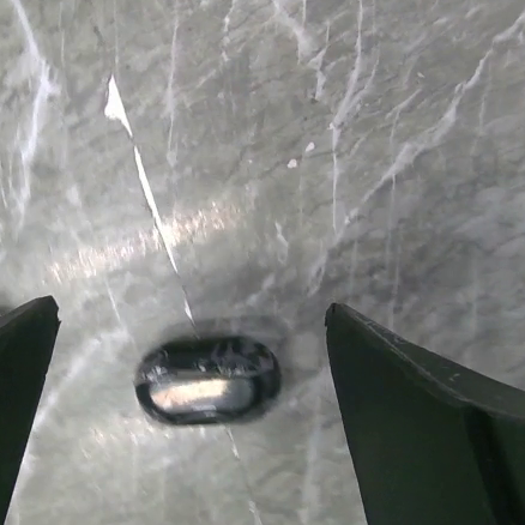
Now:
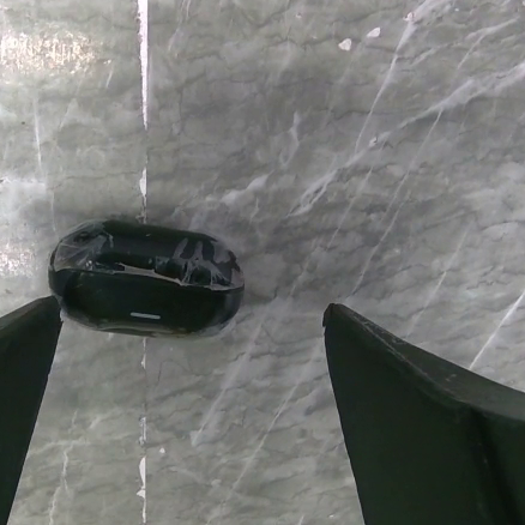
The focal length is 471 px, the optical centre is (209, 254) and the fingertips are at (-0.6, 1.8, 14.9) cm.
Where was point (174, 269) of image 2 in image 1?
[213, 366]
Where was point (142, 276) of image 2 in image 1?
[191, 377]
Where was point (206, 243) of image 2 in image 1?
[236, 342]
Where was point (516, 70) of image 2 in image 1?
[443, 120]
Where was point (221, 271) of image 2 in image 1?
[249, 360]
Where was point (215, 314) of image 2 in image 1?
[260, 394]
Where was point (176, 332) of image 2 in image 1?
[233, 416]
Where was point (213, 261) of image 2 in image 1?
[242, 354]
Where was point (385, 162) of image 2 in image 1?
[365, 231]
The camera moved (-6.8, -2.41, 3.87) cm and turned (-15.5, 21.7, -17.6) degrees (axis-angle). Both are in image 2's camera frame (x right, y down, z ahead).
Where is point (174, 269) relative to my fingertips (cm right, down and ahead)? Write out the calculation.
Match in image 1: (213, 366)
Lens distortion: small
Without the rotation = (213, 366) rotated by (15.5, -21.7, 17.6) degrees = (13, 208)
Disparity in x = 13 - 174 = -161 px
Pixels from centre = 13 - 209 = -196 px
Depth = (focal length * move right - pixels from centre * move ahead) / disparity = (471 * (-6.8) - (-196) * 3.87) / (-161) = (-3202.8 - (-758.52)) / (-161) = -2444.28 / (-161) = 15.2 cm
Right of the camera = (x - centre x) * depth / focal length = (174 - 209) * 15.2 / 471 = -1.1 cm
Down from the camera = (y - centre y) * depth / focal length = (269 - 254) * 15.2 / 471 = 0.5 cm
From the fingertips = (right, down, depth) - fingertips = (-1.1, 0.5, 15.2) - (-0.6, 1.8, 14.9) = (-0.5, -1.3, 0.3) cm
Between the fingers? maybe
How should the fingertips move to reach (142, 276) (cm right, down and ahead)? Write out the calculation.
Match in image 1: (191, 377)
Lens distortion: small
Without the rotation = (191, 377) rotated by (15.5, -21.7, 17.6) degrees = (-14, 212)
Disparity in x = -14 - 142 = -156 px
Pixels from centre = -14 - 209 = -223 px
Depth = (focal length * move right - pixels from centre * move ahead) / disparity = (471 * (-6.8) - (-223) * 3.87) / (-156) = (-3202.8 - (-863.01)) / (-156) = -2339.79 / (-156) = 15.0 cm
Right of the camera = (x - centre x) * depth / focal length = (142 - 209) * 15.0 / 471 = -2.1 cm
Down from the camera = (y - centre y) * depth / focal length = (276 - 254) * 15.0 / 471 = 0.7 cm
From the fingertips = (right, down, depth) - fingertips = (-2.1, 0.7, 15.0) - (-0.6, 1.8, 14.9) = (-1.5, -1.1, 0.1) cm
Between the fingers? maybe
